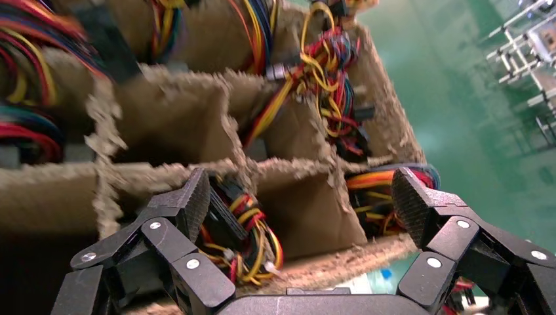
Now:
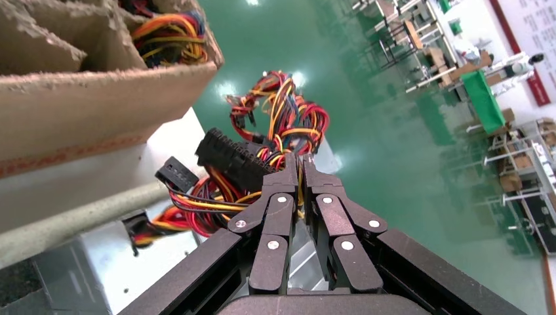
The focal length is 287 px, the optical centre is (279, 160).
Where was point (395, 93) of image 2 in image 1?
[552, 180]
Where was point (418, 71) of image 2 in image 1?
out of view
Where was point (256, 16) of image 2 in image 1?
hidden
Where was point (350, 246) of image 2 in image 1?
on the gripper
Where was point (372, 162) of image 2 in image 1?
hidden
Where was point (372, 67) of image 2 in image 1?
[522, 148]
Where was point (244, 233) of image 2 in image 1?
on the gripper
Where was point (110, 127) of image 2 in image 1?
hidden
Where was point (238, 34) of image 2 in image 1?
hidden
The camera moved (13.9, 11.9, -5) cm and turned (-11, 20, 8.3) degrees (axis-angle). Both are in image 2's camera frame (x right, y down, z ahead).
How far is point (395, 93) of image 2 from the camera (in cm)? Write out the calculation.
Same point in image 1: (552, 180)
Lens distortion: small
Without the rotation = (552, 180) rotated by (11, -20, -8.3) degrees = (403, 100)
Shift in x = 403 - 395 = 8 px, too small to triangulate
Depth by eye: about 385.3 cm
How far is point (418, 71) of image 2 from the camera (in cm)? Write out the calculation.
Same point in image 1: out of view, so can't triangulate
Depth by eye: about 462.1 cm
